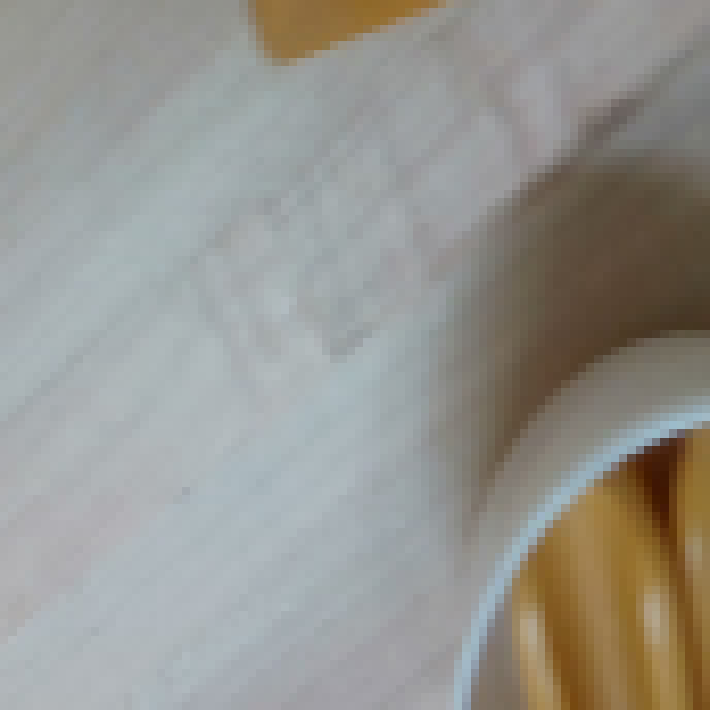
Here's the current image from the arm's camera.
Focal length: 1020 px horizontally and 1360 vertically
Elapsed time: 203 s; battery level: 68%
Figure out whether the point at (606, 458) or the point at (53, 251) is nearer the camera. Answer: the point at (606, 458)
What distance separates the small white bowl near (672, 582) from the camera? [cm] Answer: 21.2 centimetres
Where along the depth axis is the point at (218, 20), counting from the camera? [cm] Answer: 21.5 centimetres
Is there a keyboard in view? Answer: No, there isn't one.
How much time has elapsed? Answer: The elapsed time is 203 seconds.
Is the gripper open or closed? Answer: No gripper is clearly visible, so I can't tell whether it's open or closed.
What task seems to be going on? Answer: Unclear, perhaps moving items to or from a container
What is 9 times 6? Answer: Nine times six is 54.
